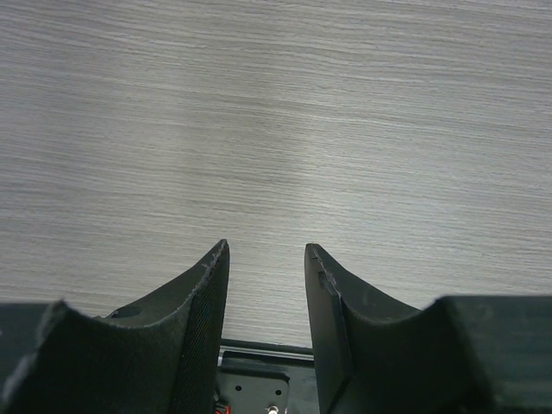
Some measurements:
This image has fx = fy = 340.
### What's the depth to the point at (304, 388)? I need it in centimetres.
I'd estimate 34.3 centimetres.

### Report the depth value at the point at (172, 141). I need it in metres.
Close to 0.299 metres.

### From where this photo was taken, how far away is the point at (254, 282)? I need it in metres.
0.323 metres from the camera.

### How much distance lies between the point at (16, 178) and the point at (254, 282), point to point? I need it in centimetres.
They're about 23.8 centimetres apart.

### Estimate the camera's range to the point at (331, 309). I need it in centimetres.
About 8.3 centimetres from the camera.

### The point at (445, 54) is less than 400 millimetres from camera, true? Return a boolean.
true

